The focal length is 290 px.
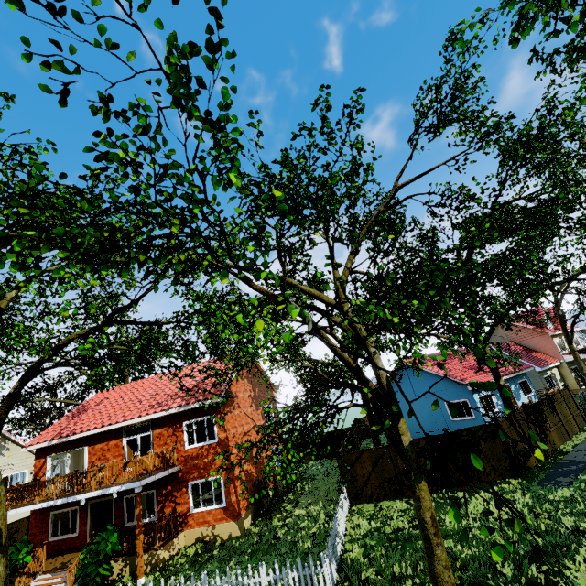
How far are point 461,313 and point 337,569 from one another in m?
9.19

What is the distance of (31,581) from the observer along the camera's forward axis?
13695 mm

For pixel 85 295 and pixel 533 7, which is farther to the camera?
pixel 85 295

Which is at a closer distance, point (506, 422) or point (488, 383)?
point (488, 383)

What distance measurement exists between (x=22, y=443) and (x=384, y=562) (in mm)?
29918

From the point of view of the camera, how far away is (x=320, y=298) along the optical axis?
10070 mm

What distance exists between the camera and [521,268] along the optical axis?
19.6 feet

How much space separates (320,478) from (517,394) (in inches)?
721

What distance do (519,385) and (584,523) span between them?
65.1ft

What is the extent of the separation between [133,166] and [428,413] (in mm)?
27932

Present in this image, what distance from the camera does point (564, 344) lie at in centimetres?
3306

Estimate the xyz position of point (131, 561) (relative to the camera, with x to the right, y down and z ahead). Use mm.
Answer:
(-7308, 12153, 13250)

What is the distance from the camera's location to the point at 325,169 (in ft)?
30.5

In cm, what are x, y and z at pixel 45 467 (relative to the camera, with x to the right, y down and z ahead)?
(-1520, 1071, 1798)

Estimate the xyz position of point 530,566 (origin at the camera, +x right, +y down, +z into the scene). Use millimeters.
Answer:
(6418, 7382, 7914)

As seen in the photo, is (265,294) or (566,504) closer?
(265,294)

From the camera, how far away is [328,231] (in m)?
10.2

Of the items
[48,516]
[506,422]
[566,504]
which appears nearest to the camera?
[566,504]

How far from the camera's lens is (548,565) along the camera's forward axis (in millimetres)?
7828

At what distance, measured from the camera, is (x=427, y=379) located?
2508cm

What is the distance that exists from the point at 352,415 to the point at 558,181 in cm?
7549

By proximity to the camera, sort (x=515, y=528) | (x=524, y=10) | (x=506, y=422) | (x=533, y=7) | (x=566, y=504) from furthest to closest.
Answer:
1. (x=506, y=422)
2. (x=566, y=504)
3. (x=533, y=7)
4. (x=524, y=10)
5. (x=515, y=528)

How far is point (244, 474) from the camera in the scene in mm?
16438
